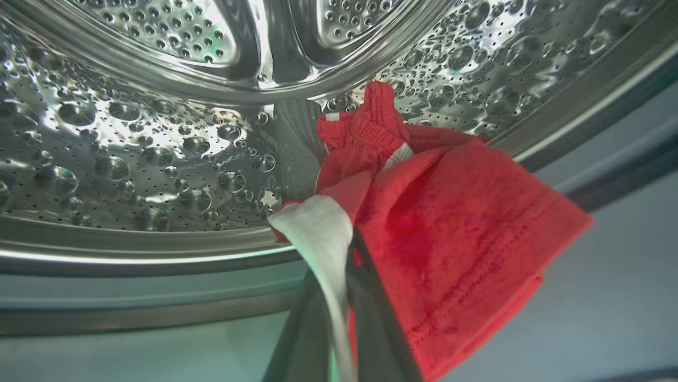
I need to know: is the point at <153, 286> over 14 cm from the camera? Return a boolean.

false

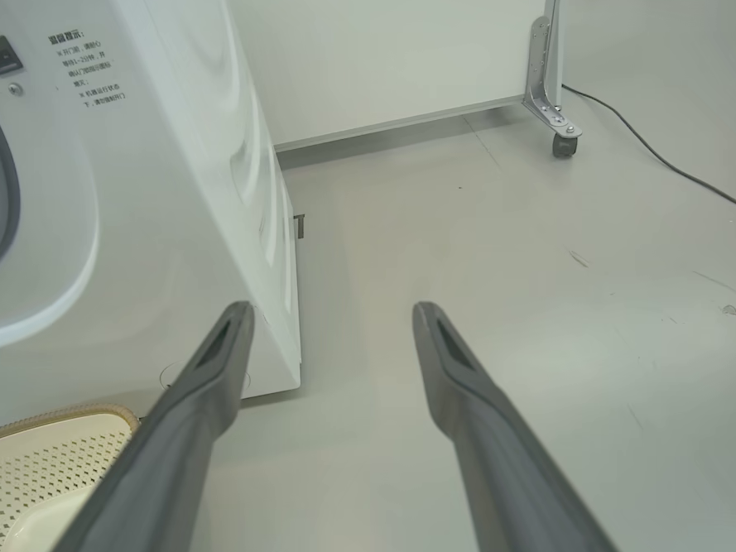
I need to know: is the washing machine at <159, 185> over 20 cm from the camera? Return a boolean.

true

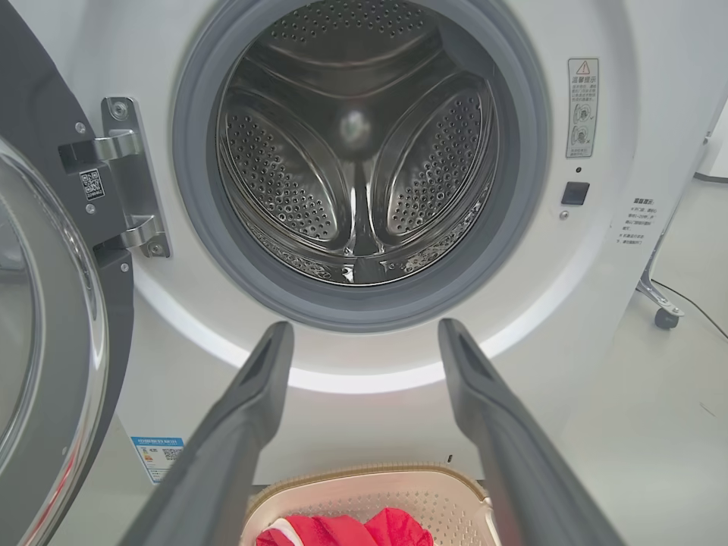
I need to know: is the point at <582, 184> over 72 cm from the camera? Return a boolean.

false

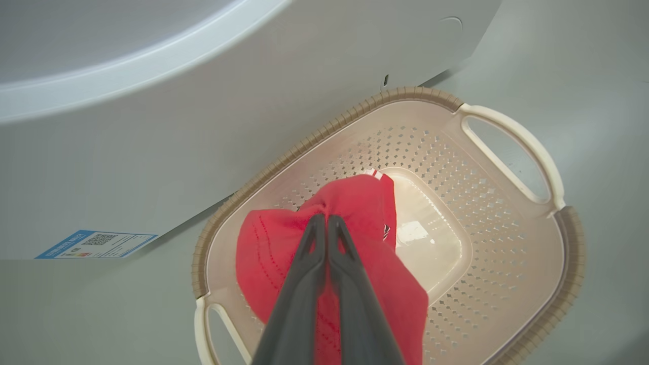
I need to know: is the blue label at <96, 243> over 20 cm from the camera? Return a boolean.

true

